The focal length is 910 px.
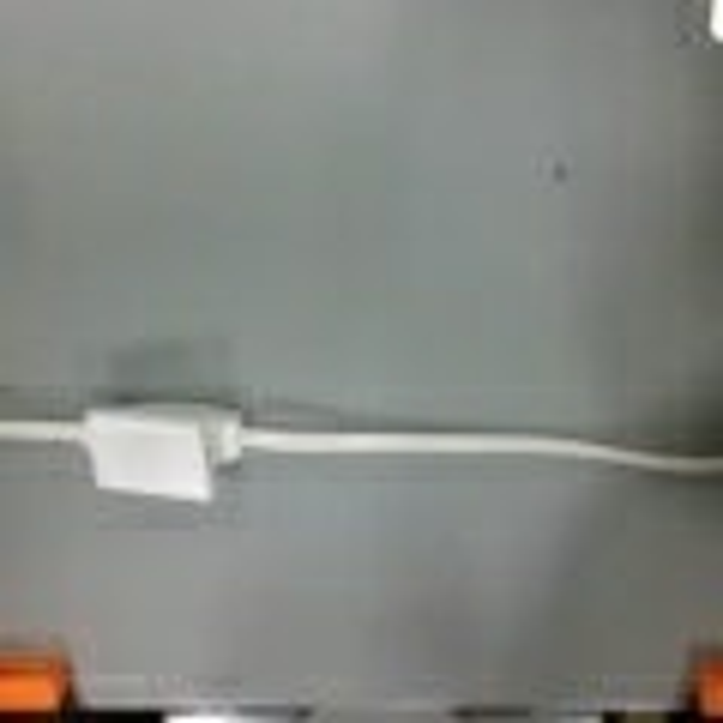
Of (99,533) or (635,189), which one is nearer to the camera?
(635,189)

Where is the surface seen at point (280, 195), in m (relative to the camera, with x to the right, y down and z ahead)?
(-0.038, -0.067, 0.315)

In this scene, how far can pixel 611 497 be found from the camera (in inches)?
14.01

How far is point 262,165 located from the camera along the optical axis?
0.311 meters

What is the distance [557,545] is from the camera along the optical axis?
364mm

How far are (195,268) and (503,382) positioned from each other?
11.9 cm

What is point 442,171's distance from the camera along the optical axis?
1.021ft

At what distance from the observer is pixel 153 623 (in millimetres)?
381

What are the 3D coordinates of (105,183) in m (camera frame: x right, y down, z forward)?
(-0.098, -0.071, 0.314)

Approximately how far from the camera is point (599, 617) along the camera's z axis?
37.6cm

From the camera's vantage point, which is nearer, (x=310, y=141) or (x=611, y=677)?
(x=310, y=141)

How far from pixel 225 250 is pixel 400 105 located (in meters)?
0.078

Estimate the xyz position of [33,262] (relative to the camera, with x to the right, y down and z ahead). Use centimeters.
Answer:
(-12.6, -4.5, 32.4)

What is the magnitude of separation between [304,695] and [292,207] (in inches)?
8.27

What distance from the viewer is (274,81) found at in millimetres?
301

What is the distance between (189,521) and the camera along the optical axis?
1.188ft

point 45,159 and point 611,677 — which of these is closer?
point 45,159

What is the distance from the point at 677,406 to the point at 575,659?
0.391 ft

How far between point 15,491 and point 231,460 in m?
0.085

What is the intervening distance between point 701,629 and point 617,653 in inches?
1.39

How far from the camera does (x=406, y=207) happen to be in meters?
0.316
